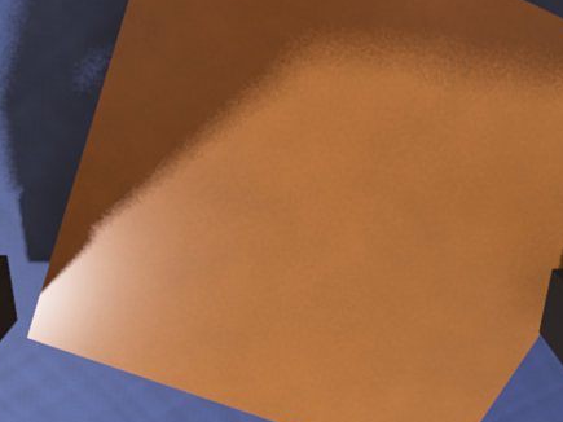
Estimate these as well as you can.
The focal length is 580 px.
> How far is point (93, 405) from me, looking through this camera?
14.7 cm
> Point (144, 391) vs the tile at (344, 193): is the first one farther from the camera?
yes
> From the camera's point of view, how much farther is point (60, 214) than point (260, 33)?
2.2 cm
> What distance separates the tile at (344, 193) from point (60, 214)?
6.2 cm
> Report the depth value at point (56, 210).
12.8 cm
